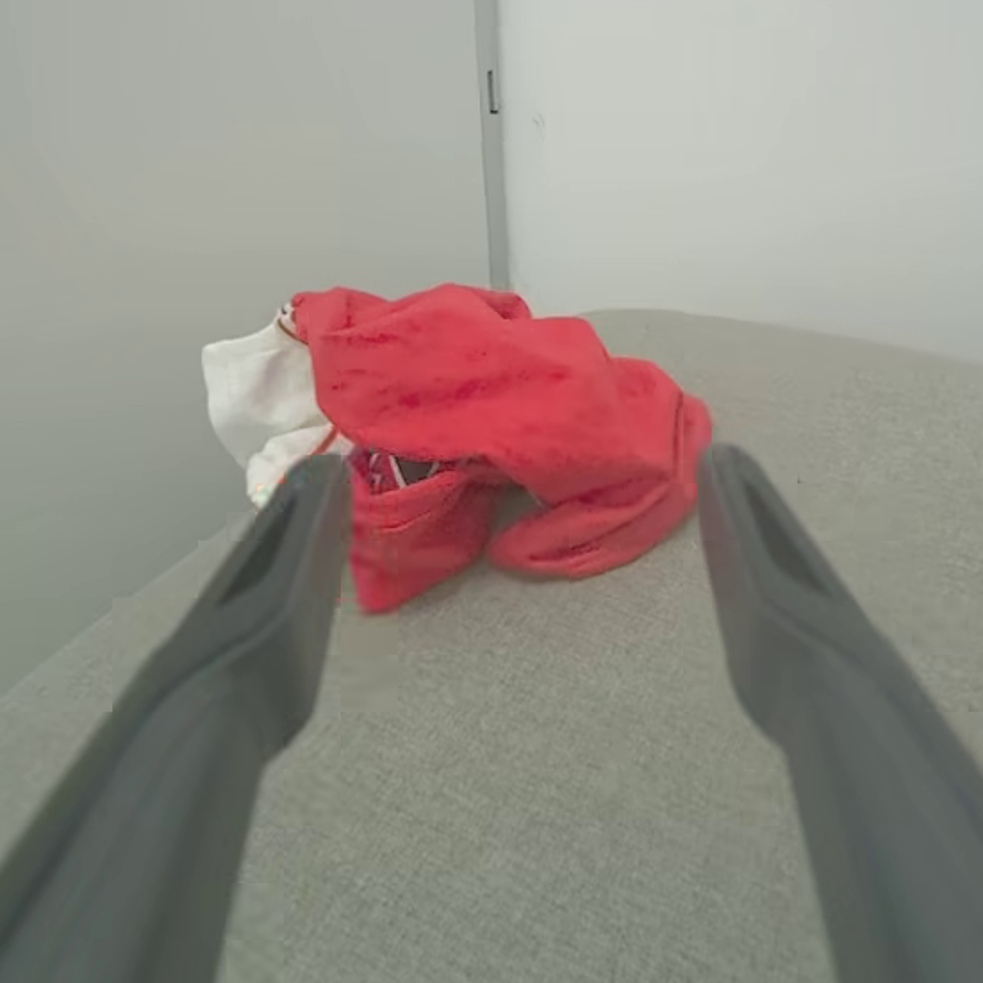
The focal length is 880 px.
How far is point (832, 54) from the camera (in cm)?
63.8
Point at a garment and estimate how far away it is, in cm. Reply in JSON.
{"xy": [496, 413], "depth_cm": 30.4}
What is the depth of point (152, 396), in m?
0.560
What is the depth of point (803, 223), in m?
0.704
